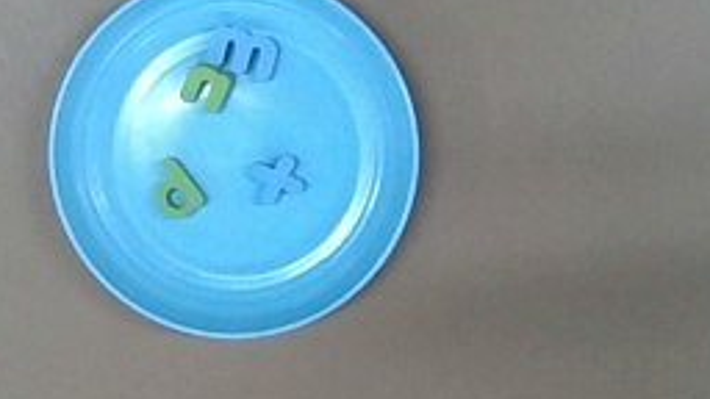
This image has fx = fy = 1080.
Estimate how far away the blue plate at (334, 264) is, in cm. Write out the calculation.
Actual span ≈ 20.2 cm
Edges: (67, 236), (400, 70)
Apparent span = √((400 - 67)² + (236 - 70)²) = 372 px
Depth = focal length · actual span / apparent span = 1080 · 20.2 / 372 = 58.6 cm
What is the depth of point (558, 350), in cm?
61.3
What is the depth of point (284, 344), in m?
0.617
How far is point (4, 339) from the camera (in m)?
0.622
